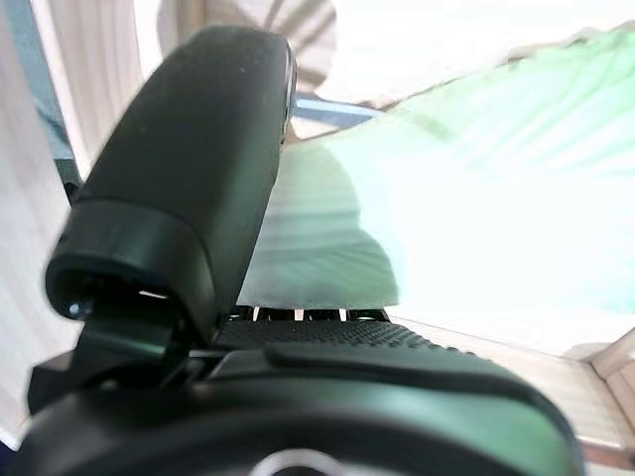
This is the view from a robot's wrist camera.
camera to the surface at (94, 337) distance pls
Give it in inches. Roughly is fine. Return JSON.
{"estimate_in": 2}

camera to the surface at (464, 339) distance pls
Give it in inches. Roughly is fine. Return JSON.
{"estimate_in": 9}

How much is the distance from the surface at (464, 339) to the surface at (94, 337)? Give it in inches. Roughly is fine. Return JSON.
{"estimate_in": 10}

